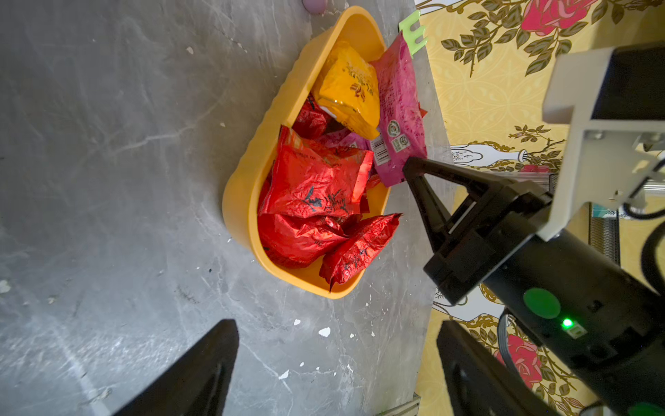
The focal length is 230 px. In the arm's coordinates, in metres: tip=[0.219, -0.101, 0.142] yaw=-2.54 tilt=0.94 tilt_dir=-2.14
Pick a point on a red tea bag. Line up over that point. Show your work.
Red tea bag: at (370, 236)
Where the gripper would land: (194, 254)
Error right in the picture ≈ 0.117 m
Error up in the picture ≈ 0.004 m
Picture right, in the arm's axes = (cos(yaw), sin(yaw)) = (cos(-2.54), sin(-2.54)) = (-0.824, -0.566)
Picture up, in the arm's axes = (-sin(yaw), cos(yaw)) = (0.566, -0.824)
Move = error right × picture right + error up × picture up = 0.117 × (-0.824, -0.566) + 0.004 × (0.566, -0.824) = (-0.094, -0.070) m
New position = tip + move = (0.219, -0.101) + (-0.094, -0.070) = (0.125, -0.171) m
Length of the move = √((-0.094)² + (-0.070)²) = 0.117 m
Lined up to begin with (within 0.02 m)? 0.117 ≥ 0.02, so no
